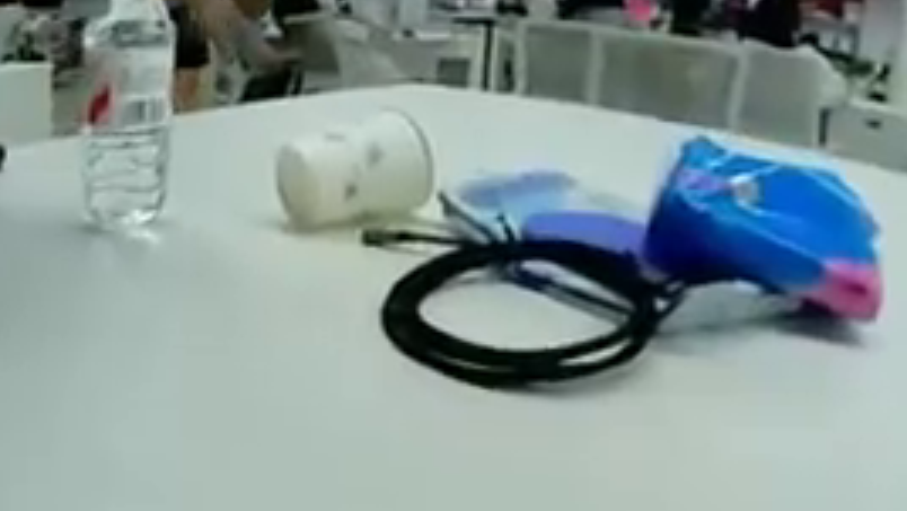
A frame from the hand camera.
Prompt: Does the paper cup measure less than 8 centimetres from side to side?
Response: yes

